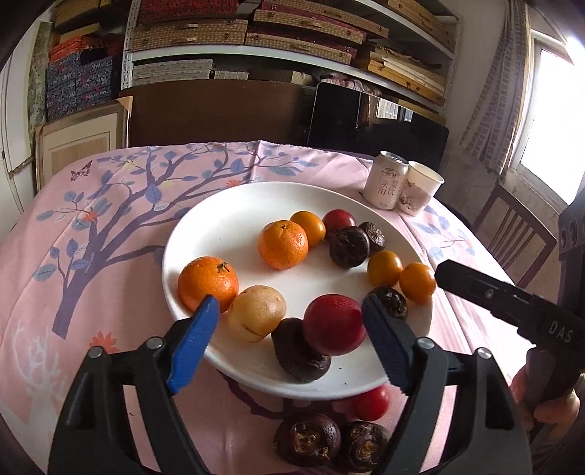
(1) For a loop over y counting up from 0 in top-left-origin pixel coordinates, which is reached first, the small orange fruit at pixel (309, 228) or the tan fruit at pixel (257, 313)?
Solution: The small orange fruit.
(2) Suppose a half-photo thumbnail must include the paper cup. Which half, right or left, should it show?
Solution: Right.
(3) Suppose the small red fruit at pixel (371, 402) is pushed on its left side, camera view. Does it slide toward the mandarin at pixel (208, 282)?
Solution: No.
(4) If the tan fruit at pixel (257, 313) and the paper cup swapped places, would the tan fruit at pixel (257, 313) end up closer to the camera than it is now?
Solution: No.
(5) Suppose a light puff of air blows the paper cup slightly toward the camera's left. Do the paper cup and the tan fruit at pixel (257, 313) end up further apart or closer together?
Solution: Closer together.
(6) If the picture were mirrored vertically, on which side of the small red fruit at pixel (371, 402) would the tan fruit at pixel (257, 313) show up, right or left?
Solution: Left.
